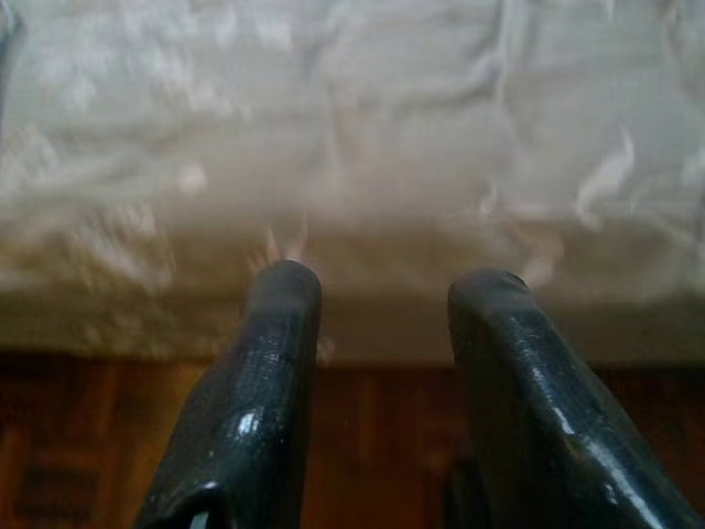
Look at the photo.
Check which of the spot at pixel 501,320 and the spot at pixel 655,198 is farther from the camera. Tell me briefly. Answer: Farther: the spot at pixel 655,198
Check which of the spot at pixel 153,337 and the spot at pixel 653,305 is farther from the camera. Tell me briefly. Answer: Farther: the spot at pixel 153,337
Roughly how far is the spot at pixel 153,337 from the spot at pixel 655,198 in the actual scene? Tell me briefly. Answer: About 17.4 inches apart.
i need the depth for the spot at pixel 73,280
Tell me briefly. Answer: It's about 13.2 inches away.
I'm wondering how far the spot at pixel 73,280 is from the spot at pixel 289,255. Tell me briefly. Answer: My estimate is 6.8 inches.
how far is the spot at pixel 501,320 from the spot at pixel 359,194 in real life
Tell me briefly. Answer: Close to 9.8 inches.
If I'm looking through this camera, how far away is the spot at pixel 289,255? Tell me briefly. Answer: 12.5 inches, roughly.
